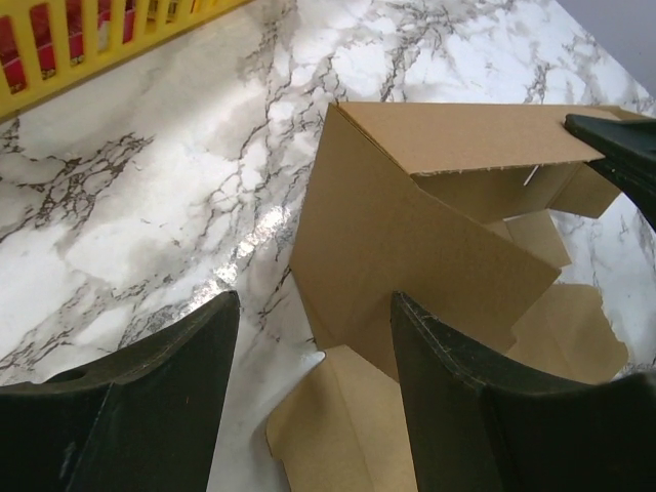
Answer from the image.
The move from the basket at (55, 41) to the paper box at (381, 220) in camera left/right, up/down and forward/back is 130 mm right, 75 mm down and 18 mm back.
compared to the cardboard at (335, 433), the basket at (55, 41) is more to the left in this shot.
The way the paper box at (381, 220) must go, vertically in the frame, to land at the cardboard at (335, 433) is down.
